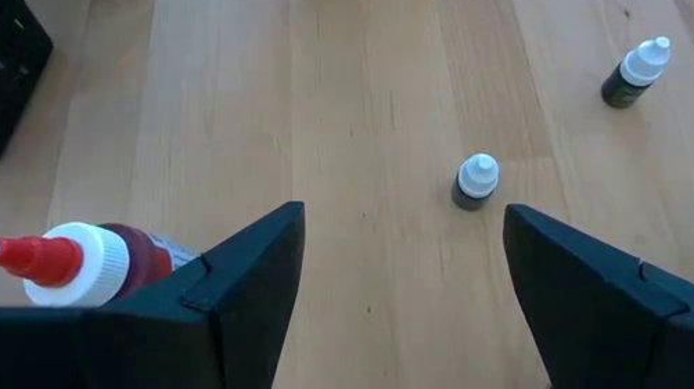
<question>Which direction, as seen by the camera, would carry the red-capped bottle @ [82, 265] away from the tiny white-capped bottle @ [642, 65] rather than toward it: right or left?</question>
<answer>Left</answer>
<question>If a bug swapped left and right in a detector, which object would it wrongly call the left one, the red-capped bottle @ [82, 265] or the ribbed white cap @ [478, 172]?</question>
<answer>The ribbed white cap</answer>
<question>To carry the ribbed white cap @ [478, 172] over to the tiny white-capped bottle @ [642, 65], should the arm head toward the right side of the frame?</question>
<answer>Yes</answer>
